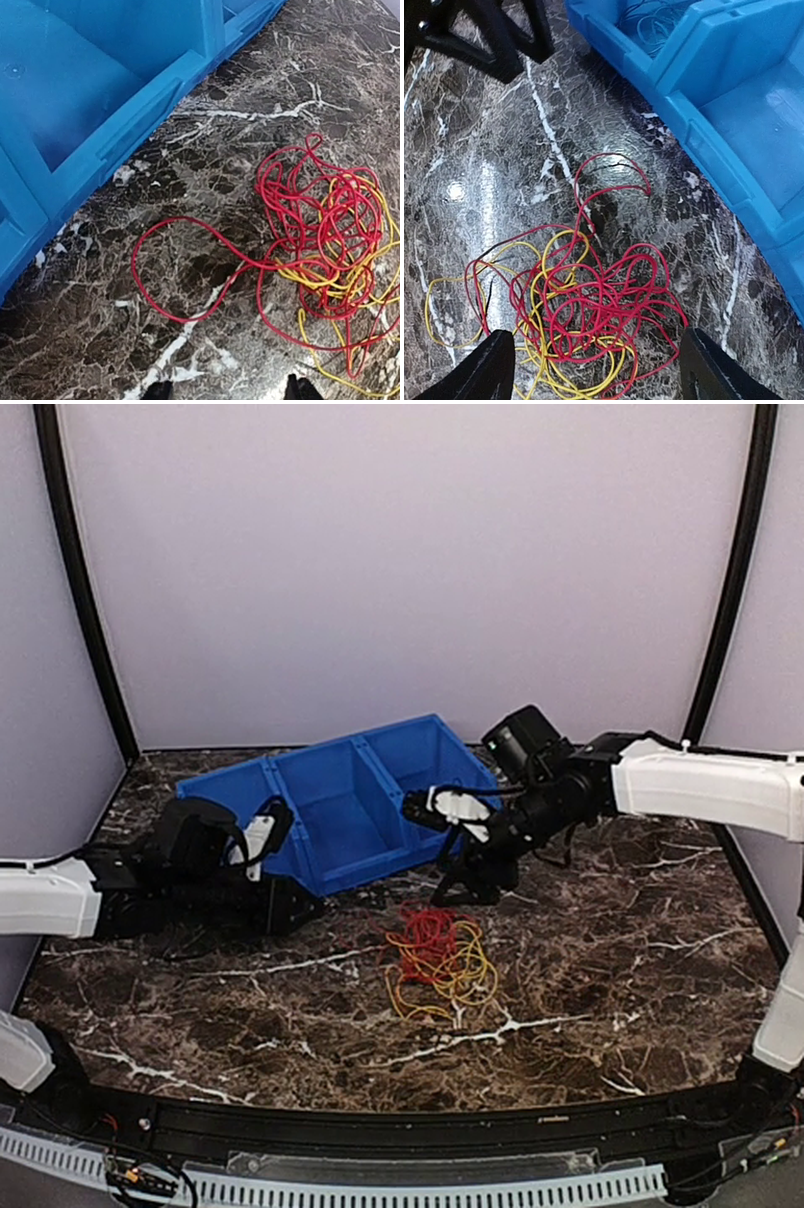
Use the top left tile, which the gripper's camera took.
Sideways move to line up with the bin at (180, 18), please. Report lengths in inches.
1.2 inches left.
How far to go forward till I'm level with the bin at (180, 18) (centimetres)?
16.8 centimetres.
